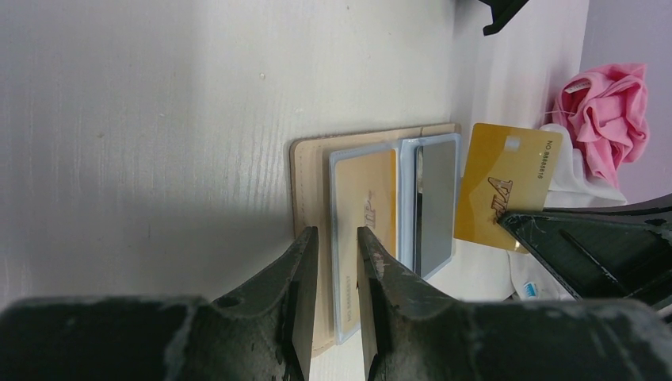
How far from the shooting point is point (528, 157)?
0.223 metres

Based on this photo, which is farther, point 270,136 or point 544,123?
point 544,123

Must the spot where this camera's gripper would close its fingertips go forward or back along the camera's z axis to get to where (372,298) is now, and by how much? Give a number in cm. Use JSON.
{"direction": "back", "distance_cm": 6.0}

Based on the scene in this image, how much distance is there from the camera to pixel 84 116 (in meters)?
0.089

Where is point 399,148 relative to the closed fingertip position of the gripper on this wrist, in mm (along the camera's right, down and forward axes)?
(35, -43, 45)

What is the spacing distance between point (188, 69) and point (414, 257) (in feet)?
0.534

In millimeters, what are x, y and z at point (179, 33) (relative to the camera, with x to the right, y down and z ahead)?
(-50, -49, 104)

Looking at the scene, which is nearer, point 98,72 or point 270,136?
point 98,72

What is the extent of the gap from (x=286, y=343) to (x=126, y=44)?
9.0 centimetres

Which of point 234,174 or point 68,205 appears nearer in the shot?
point 68,205

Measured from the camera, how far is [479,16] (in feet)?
0.865

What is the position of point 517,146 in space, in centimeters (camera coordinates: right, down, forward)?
(11.6, -3.0, 22.4)

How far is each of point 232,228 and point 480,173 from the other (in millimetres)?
179

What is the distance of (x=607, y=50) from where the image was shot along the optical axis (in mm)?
619

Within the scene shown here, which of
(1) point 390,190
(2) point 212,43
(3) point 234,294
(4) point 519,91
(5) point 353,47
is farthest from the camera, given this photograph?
(4) point 519,91

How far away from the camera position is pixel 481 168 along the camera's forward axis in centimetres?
23.7

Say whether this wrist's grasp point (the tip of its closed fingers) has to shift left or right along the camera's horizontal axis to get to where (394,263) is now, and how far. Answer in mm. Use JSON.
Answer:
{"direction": "right", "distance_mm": 17}

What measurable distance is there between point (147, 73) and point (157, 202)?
1.52 inches

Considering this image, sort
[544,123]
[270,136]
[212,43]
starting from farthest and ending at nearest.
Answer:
[544,123] > [270,136] > [212,43]

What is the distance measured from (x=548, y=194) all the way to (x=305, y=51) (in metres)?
0.387

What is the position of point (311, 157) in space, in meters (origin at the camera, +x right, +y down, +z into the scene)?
(-0.013, -0.015, 0.148)

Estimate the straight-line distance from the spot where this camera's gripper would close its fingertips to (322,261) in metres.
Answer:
0.018

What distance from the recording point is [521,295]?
433mm

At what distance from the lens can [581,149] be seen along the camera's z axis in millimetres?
424

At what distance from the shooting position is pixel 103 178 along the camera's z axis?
0.094 m

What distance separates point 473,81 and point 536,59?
0.182 meters

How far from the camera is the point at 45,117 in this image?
3.29 inches
